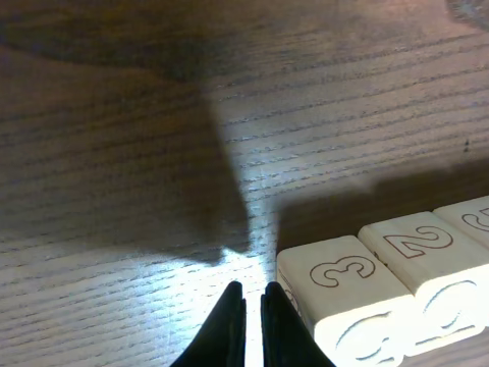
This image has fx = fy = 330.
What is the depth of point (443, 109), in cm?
10.3
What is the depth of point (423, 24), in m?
0.090
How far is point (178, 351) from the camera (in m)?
0.114
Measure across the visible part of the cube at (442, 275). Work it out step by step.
Physical span ≈ 4.1 cm
Edge pixels: (417, 213), (467, 336)
Span in pixels = √((467 - 417)² + (336 - 213)²) = 133 px
